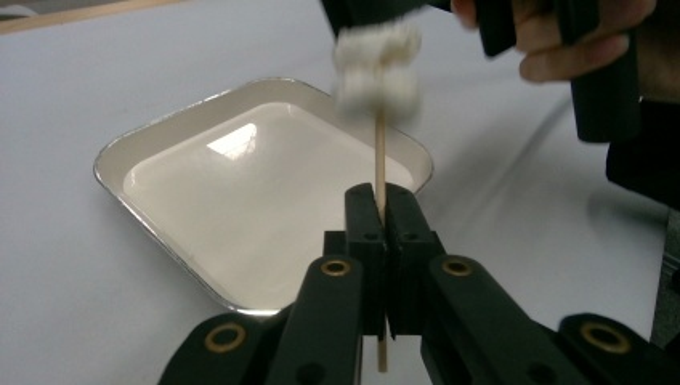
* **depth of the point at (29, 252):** 163 millimetres.
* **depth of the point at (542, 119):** 296 millimetres.
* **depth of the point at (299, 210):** 196 millimetres.
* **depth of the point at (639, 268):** 192 millimetres.
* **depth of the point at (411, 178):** 222 millimetres.
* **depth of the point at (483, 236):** 198 millimetres.
